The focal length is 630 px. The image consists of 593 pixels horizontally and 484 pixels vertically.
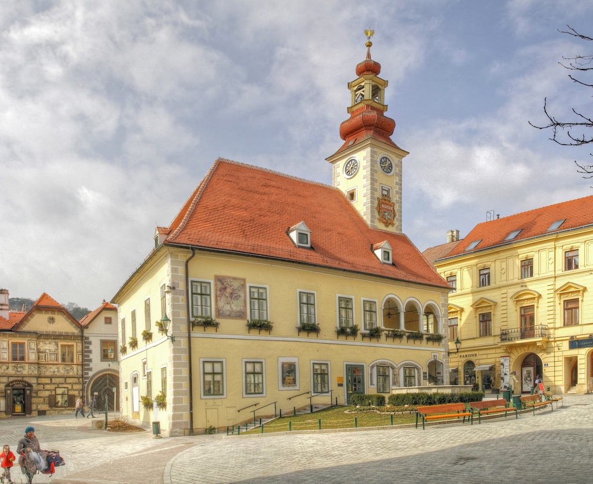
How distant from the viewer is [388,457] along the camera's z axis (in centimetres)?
1491

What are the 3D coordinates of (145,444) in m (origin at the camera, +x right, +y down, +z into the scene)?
(-5.19, 6.95, 21.58)

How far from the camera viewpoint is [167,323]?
973 inches

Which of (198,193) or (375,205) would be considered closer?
(198,193)

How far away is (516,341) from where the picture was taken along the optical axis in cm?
4053

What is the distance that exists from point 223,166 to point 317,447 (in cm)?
1875

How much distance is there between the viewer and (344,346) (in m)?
30.5

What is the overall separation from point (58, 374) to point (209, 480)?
35348 mm

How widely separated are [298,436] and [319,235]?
561 inches

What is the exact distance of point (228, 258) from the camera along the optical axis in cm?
2697

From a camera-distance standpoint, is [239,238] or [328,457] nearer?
[328,457]

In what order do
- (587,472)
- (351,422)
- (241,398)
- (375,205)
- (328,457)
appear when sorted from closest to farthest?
(587,472) < (328,457) < (351,422) < (241,398) < (375,205)

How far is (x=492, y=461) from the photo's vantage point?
13656mm

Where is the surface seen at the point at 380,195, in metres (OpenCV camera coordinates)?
(5.13, -2.82, 38.31)

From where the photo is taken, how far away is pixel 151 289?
2870 cm

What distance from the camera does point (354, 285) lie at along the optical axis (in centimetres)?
3181

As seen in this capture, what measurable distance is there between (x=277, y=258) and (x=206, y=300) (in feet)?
13.0

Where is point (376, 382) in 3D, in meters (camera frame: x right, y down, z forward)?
(4.04, 7.05, 31.66)

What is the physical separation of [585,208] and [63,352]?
1477 inches

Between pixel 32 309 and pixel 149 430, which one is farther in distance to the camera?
pixel 32 309

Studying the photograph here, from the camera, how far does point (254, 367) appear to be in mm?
26844

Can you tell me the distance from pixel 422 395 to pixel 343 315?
7.80m

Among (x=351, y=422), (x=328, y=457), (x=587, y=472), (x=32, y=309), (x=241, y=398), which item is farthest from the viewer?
(x=32, y=309)
